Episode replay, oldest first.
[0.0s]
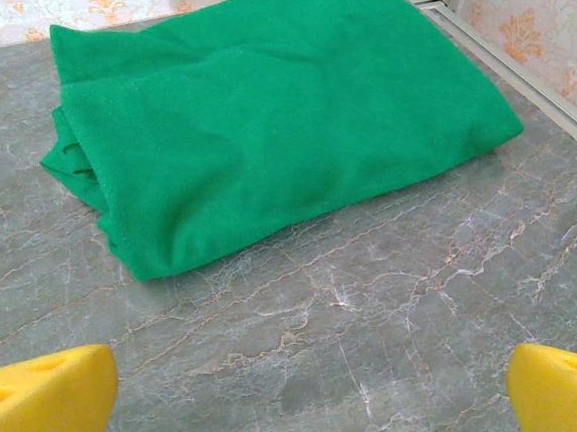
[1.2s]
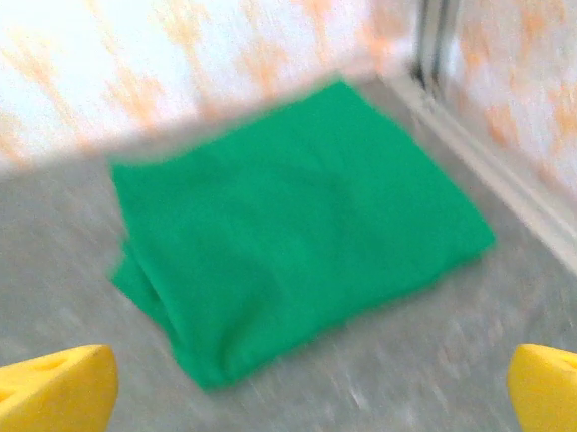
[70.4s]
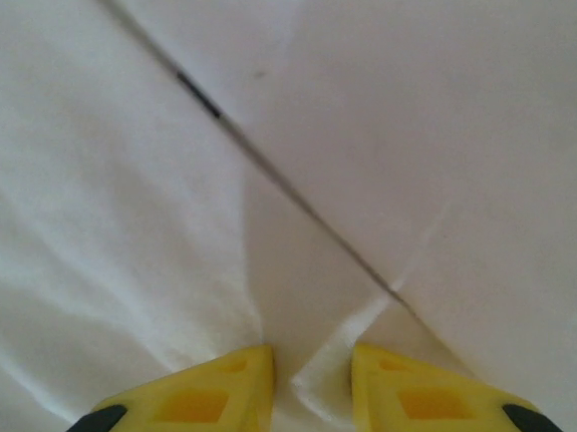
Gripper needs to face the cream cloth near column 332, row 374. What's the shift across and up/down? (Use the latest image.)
To point right at the cream cloth near column 332, row 374, I need to shift 0.5 cm right and 0.4 cm down.
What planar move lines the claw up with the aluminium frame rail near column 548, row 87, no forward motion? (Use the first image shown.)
In the plane perpendicular to the gripper's axis, the tool must move to align with the aluminium frame rail near column 548, row 87 by 18.3 cm right and 3.0 cm up.
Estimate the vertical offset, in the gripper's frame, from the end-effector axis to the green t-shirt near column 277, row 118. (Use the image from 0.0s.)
Aligning the fingers with the green t-shirt near column 277, row 118, as seen in the wrist camera, takes a vertical move of 2.8 cm up.
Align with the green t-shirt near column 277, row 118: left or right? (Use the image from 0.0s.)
To bring the tool in line with the green t-shirt near column 277, row 118, nudge it left.
